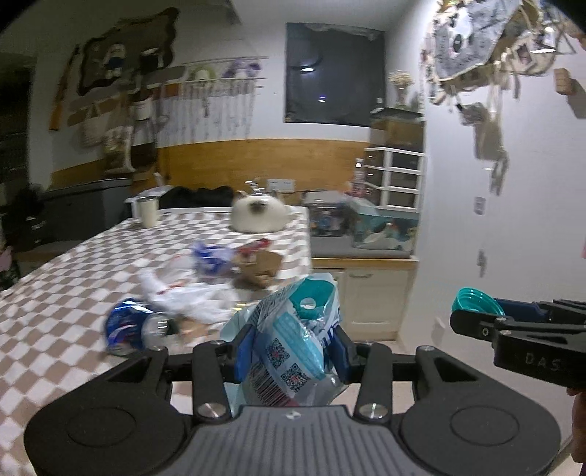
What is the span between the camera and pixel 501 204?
62.2cm

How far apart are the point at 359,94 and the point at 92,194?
1.893 metres

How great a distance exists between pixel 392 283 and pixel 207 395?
1.378 meters

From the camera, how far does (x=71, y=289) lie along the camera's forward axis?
1.414 feet

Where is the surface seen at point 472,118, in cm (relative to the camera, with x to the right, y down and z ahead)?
(57.8, -47.6, 63.9)

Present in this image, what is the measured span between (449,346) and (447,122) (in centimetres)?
90.2

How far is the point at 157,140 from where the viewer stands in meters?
1.607

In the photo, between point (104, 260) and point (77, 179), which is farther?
point (77, 179)

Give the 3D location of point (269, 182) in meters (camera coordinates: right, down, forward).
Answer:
(-0.146, -0.551, 1.717)

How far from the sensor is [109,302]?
1.316 feet

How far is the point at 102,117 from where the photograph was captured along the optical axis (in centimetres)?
149.0

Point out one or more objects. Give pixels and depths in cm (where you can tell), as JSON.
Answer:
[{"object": "crushed blue can", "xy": [128, 326]}, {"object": "checkered table", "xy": [73, 271], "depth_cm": 51.0}, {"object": "white cat-shaped teapot", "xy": [258, 216], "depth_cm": 77.4}, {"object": "cream cup", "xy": [149, 212], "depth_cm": 85.1}, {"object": "white plastic bag", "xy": [182, 297], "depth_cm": 33.4}, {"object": "crumpled plastic wrapper", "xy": [293, 341], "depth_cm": 12.0}]

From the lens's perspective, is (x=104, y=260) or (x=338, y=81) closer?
(x=104, y=260)

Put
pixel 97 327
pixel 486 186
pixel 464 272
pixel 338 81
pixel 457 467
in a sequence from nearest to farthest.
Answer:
pixel 457 467 < pixel 97 327 < pixel 486 186 < pixel 464 272 < pixel 338 81

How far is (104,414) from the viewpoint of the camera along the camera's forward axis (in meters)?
0.048

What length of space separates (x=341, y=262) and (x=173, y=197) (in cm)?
101.6

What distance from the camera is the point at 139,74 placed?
1366 millimetres

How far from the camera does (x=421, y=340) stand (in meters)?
1.169
